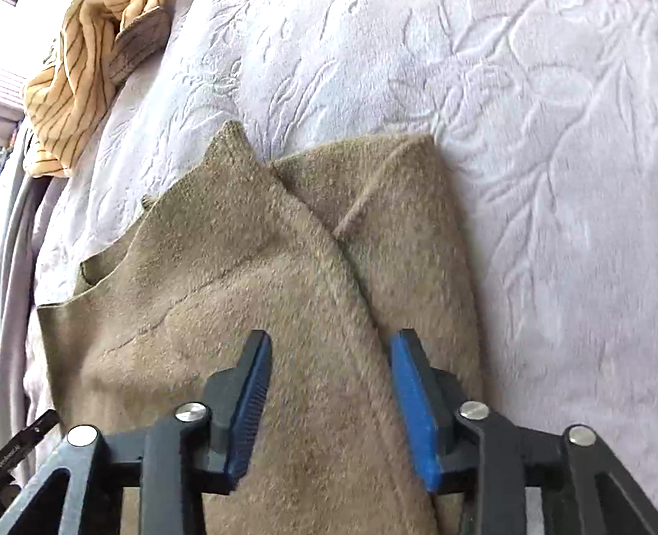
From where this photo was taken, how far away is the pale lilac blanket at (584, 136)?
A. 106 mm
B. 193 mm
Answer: A. 106 mm
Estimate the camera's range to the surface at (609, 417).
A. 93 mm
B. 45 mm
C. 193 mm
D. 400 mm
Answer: A. 93 mm
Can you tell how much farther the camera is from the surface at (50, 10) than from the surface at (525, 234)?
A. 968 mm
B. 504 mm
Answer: A. 968 mm
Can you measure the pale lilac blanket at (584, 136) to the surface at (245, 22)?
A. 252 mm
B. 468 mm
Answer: A. 252 mm
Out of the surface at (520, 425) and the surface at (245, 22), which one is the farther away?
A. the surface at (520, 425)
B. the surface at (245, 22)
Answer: B. the surface at (245, 22)
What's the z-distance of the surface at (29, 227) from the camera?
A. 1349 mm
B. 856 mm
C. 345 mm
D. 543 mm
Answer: D. 543 mm
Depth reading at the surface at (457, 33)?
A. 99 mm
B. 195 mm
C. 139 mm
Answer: C. 139 mm
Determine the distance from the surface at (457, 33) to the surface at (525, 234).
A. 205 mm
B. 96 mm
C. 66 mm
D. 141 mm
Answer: B. 96 mm
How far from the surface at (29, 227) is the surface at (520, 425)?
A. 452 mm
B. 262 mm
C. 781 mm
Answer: C. 781 mm
